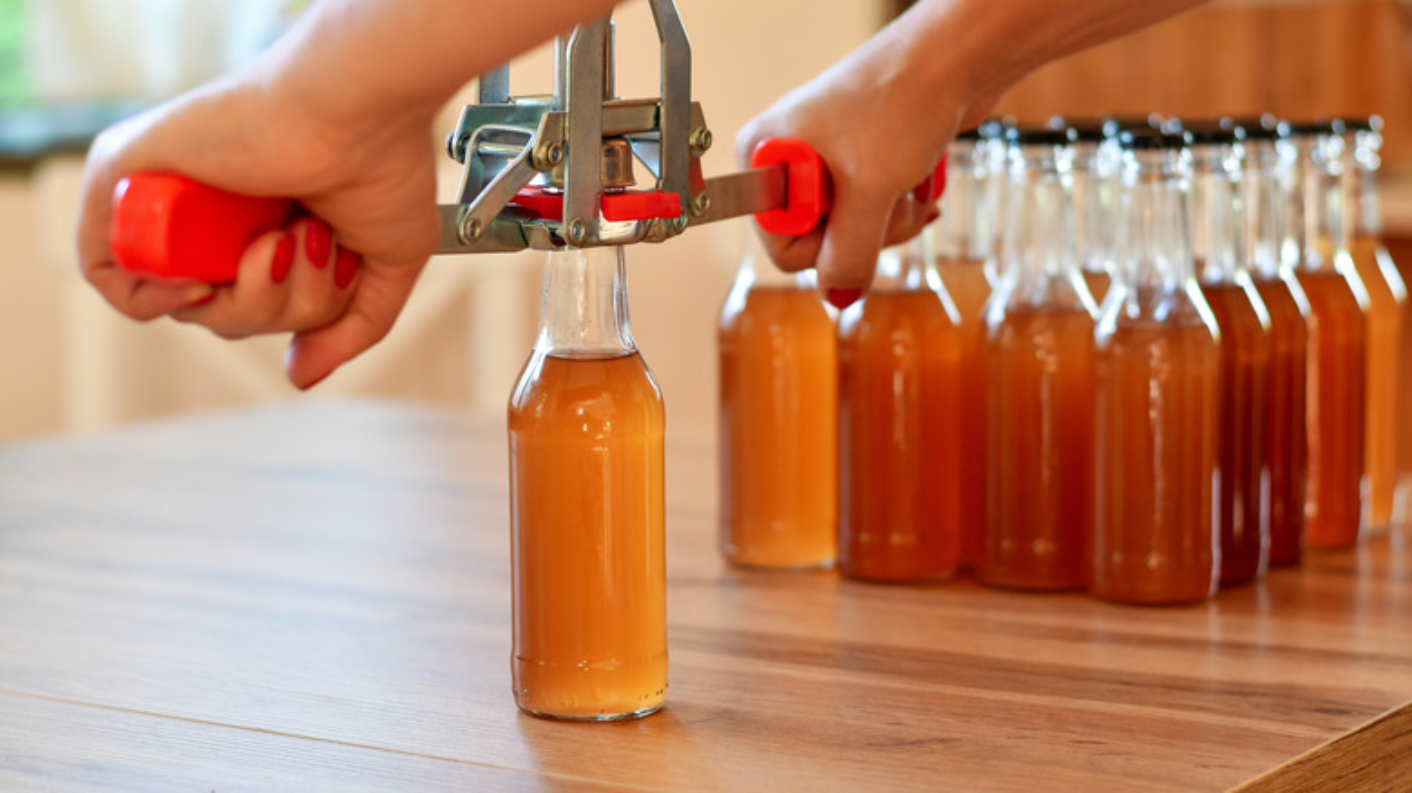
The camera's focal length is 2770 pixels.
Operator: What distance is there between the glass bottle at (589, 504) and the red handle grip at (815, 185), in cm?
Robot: 21 cm.
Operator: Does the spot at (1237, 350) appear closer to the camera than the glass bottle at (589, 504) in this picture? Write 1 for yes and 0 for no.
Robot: 0
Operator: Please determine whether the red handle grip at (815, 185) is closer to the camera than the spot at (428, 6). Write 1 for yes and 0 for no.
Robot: 0
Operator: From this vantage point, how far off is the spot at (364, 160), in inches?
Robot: 37 in.
